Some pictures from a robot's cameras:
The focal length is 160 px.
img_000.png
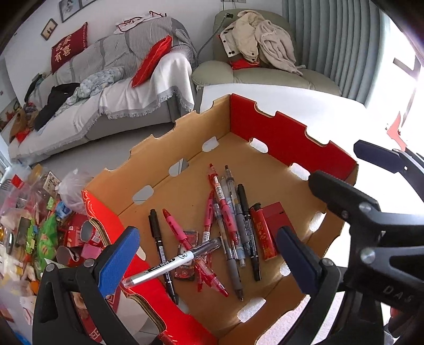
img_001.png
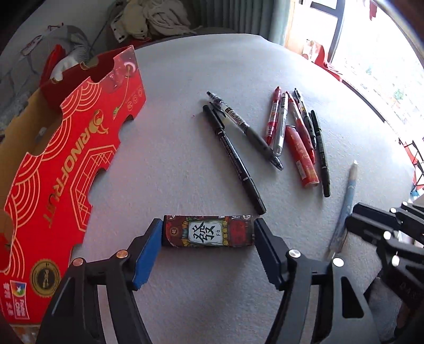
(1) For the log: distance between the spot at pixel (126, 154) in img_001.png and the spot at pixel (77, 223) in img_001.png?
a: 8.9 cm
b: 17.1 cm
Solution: a
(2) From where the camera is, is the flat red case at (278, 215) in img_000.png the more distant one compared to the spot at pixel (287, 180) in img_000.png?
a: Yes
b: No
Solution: b
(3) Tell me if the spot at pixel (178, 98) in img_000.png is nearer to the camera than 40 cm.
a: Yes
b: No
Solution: b
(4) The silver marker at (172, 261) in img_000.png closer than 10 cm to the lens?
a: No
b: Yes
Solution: a
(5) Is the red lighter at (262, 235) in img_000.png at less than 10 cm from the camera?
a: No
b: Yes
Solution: a
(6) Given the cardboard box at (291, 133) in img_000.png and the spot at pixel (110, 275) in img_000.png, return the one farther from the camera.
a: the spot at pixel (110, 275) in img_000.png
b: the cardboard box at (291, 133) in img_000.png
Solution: b
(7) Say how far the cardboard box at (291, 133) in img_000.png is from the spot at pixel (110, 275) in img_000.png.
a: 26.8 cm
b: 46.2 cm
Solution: a
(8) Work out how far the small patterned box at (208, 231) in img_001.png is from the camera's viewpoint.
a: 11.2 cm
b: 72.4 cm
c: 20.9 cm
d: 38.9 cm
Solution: a
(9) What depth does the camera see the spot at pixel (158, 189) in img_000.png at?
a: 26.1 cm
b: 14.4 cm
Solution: a
